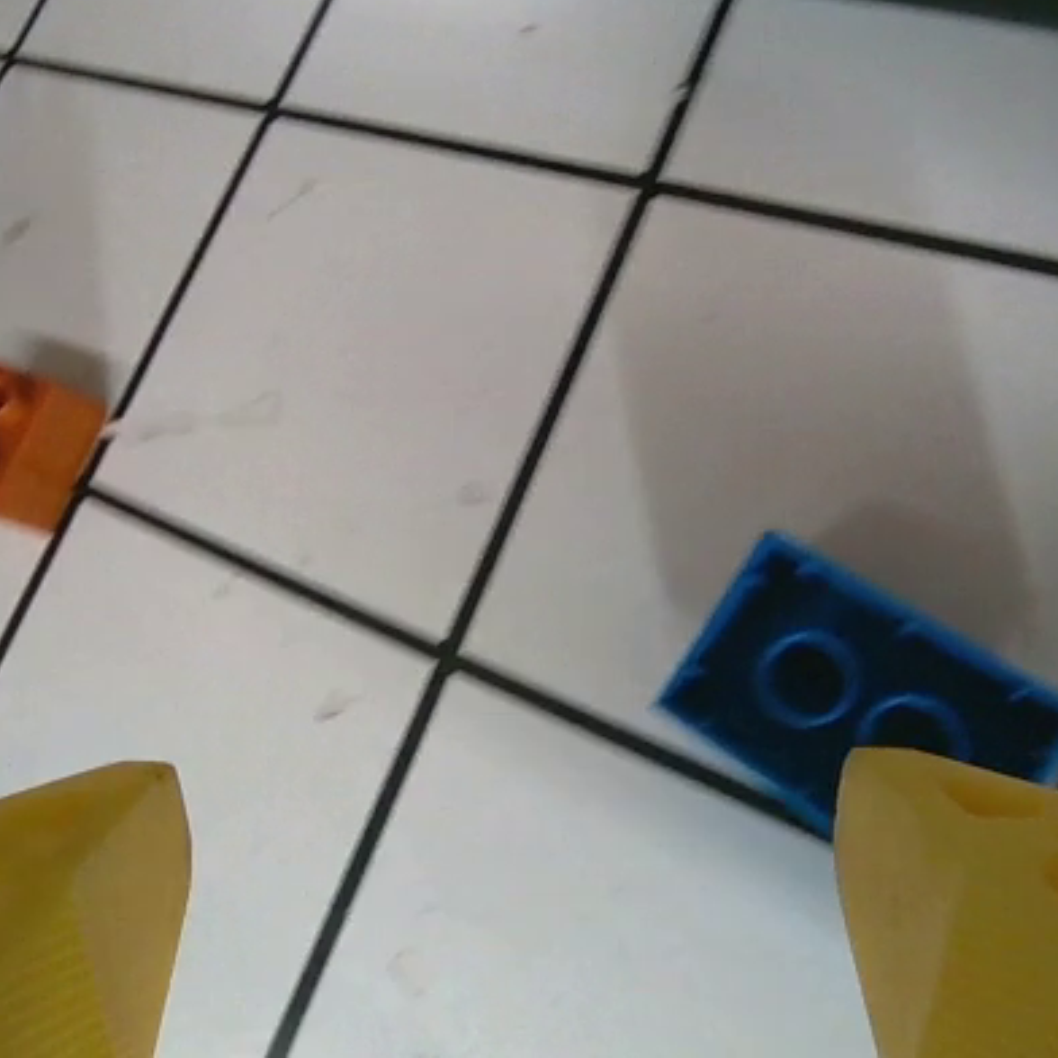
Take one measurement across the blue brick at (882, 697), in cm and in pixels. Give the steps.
Actual size ≈ 3.3 cm
Opposite edges: (810, 824), (928, 618)
Apparent size = √((928 − 810)² + (824 − 618)²) = 237 px
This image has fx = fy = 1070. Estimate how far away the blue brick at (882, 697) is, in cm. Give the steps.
Distance from the camera = focal length × actual size / apparent size = 1070 × 3.3 / 237 = 14.9 cm
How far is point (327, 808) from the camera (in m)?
0.194
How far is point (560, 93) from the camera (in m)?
0.228
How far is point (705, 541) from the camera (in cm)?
18.5
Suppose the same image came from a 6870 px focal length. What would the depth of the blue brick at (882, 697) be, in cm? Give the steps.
Distance from the camera = focal length × actual size / apparent size = 6870 × 3.3 / 237 = 95.7 cm
